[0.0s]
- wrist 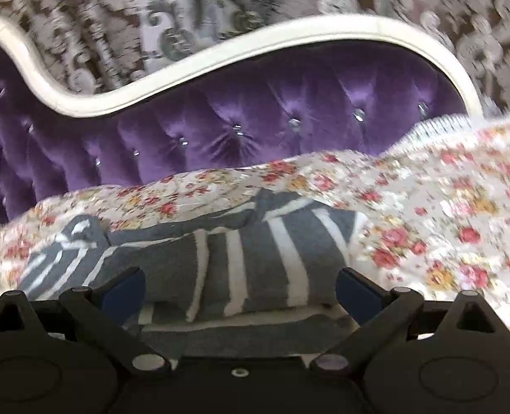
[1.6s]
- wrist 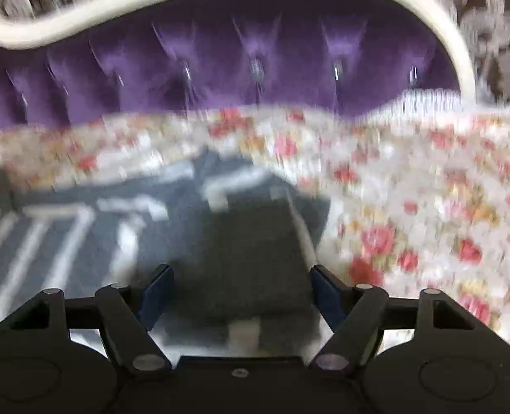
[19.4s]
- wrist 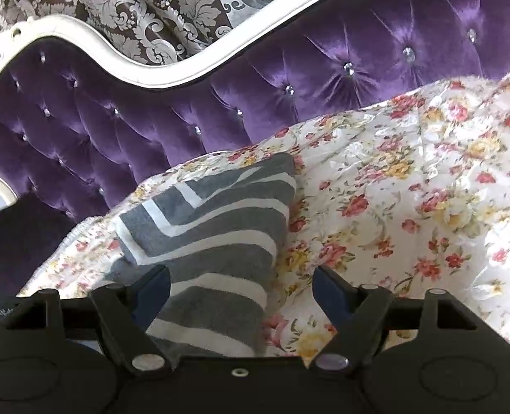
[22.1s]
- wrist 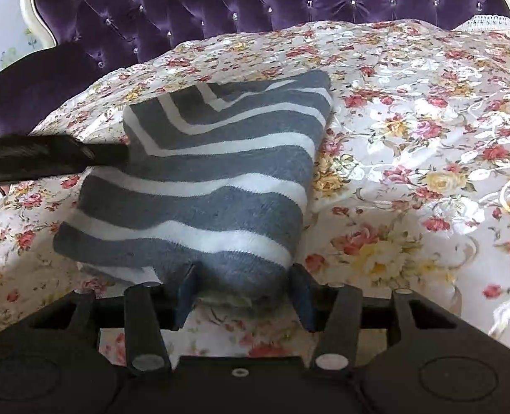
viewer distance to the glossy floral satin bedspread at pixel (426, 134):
20.5 centimetres
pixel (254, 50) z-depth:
46.2 centimetres
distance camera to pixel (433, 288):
12.9 centimetres
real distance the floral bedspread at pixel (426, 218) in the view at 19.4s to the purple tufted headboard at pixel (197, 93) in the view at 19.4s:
40.4 centimetres
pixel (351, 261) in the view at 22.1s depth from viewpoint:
15.2 centimetres
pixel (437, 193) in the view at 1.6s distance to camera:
21.3 centimetres
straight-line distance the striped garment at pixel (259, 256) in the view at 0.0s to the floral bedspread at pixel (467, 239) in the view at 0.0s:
16.9 centimetres
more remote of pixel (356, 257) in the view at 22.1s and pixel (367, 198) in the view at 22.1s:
pixel (367, 198) in the view at 22.1s
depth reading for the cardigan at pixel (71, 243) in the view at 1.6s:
16.2 centimetres
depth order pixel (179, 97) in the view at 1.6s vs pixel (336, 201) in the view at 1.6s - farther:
pixel (179, 97) in the view at 1.6s
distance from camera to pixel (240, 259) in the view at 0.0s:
23.9 centimetres
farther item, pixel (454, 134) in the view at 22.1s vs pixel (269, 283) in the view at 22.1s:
pixel (454, 134) in the view at 22.1s
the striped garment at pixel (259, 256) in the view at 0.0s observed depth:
23.5 centimetres
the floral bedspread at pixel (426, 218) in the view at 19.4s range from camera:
17.8 centimetres
